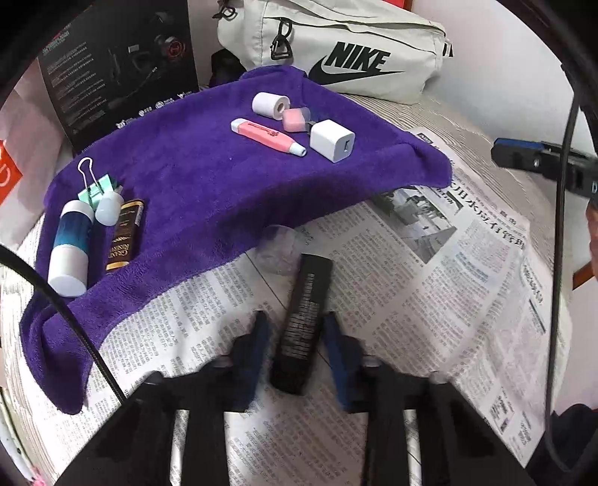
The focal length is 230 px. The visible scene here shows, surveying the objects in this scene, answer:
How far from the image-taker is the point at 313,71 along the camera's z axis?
233 millimetres

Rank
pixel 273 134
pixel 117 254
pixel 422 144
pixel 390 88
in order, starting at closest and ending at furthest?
pixel 117 254, pixel 422 144, pixel 273 134, pixel 390 88

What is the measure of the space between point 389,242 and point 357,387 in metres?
0.112

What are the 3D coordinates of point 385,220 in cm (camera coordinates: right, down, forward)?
(6.9, -3.0, 16.4)

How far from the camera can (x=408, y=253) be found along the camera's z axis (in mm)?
151

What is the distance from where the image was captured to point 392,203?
17.3 cm

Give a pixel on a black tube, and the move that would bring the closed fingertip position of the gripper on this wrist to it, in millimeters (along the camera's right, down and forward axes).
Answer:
(302, 321), offset (4, -3, -14)

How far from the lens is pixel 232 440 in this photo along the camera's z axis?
3.62 inches

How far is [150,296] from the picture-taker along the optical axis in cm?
11.8

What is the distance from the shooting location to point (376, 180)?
6.21 inches

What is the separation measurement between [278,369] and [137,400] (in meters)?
0.070

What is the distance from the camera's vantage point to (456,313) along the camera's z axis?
0.127m

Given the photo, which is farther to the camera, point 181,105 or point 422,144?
point 181,105

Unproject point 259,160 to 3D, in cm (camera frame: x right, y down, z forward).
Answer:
(-3.1, -8.5, 18.2)

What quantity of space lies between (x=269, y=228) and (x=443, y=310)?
128 mm

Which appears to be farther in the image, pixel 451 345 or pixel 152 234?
pixel 152 234

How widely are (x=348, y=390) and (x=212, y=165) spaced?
7.52 inches

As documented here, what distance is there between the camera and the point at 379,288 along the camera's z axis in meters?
0.138

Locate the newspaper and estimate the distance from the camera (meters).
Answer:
[429, 299], 0.134 meters
